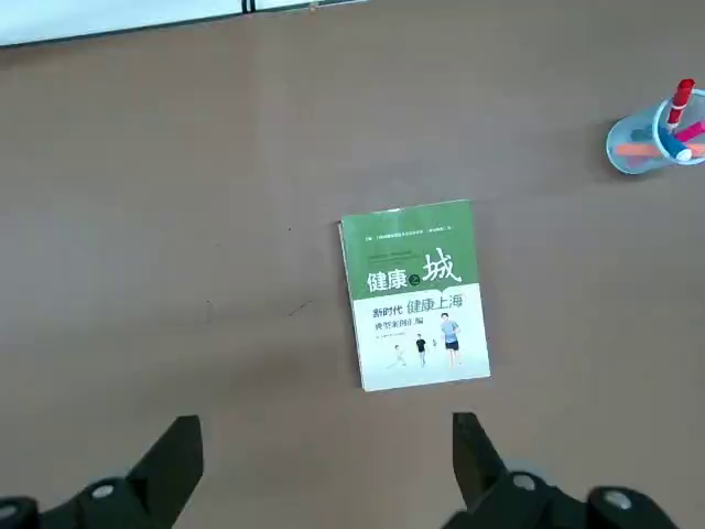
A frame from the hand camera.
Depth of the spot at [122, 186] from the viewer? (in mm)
The depth is 601 mm.
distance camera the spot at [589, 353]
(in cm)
The camera is 62.5 cm from the spot at [589, 353].
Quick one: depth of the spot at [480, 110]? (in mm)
The spot at [480, 110] sits about 606 mm away.
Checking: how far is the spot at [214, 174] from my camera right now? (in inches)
About 23.7 in from the camera.
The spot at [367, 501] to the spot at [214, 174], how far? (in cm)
It's about 52.6 cm.
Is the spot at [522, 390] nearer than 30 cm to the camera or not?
No
